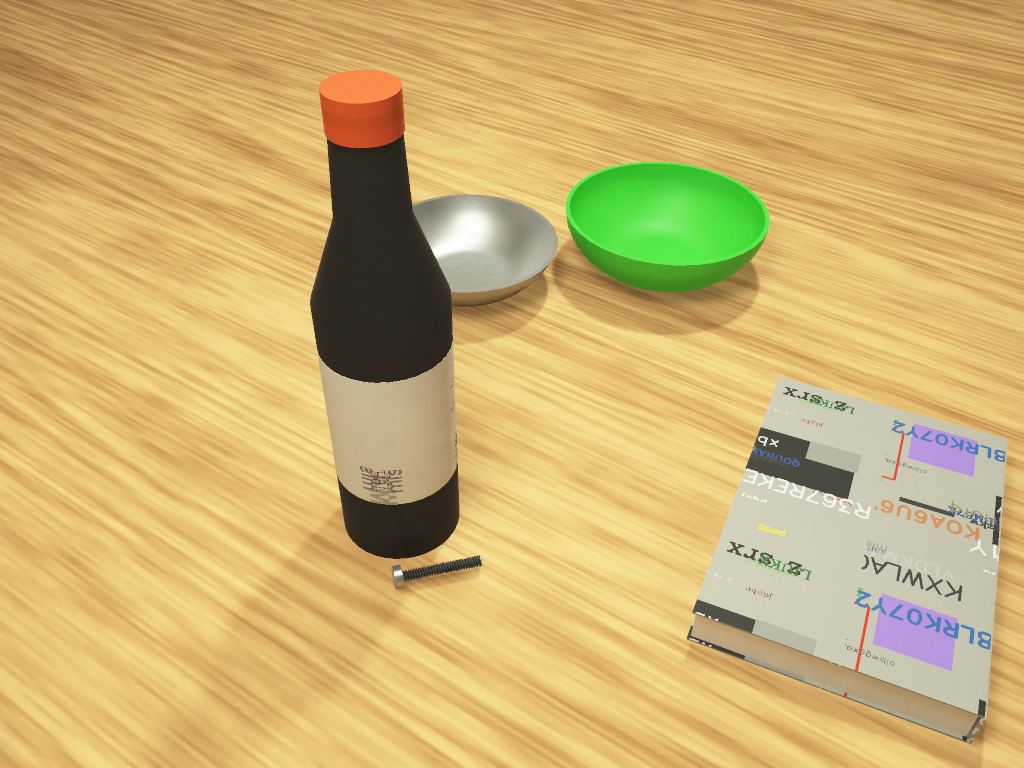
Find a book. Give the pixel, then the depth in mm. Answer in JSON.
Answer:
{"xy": [863, 557], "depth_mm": 448}

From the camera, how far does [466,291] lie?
23.24 inches

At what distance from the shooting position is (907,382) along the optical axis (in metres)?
0.579

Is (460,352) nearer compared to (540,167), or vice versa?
(460,352)

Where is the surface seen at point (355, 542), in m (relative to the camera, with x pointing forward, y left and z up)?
(0.477, 0.079, -0.080)

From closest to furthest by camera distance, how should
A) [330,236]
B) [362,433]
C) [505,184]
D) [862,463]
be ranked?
1. [330,236]
2. [362,433]
3. [862,463]
4. [505,184]

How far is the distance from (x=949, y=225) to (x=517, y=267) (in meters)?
0.337

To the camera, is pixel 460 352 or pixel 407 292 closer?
pixel 407 292

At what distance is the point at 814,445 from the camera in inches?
19.90

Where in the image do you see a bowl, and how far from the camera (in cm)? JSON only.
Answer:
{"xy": [486, 245], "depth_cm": 68.0}

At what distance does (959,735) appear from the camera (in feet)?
1.315

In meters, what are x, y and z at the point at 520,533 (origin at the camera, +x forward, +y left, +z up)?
(0.484, -0.004, -0.076)

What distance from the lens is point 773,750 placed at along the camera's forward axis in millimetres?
396

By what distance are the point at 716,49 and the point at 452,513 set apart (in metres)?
0.699

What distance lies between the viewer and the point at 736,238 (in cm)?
67.1

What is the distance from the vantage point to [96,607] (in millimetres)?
447

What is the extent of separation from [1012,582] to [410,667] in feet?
0.967

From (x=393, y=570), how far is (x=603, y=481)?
0.128m

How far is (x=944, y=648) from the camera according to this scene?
410mm
